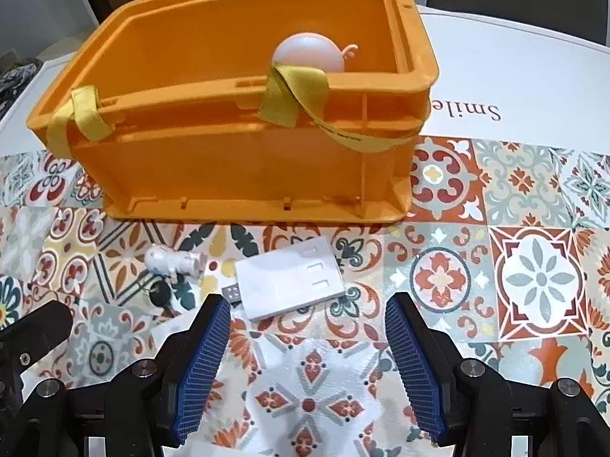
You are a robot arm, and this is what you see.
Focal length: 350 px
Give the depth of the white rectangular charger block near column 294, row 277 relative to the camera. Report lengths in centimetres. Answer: ~25.1 cm
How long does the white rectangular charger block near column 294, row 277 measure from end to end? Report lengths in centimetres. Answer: ~7.4 cm
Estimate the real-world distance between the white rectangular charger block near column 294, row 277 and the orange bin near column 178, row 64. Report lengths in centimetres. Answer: ~27.1 cm
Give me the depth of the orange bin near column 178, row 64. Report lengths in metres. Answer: ~0.346 m
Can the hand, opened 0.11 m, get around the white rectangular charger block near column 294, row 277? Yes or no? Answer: yes
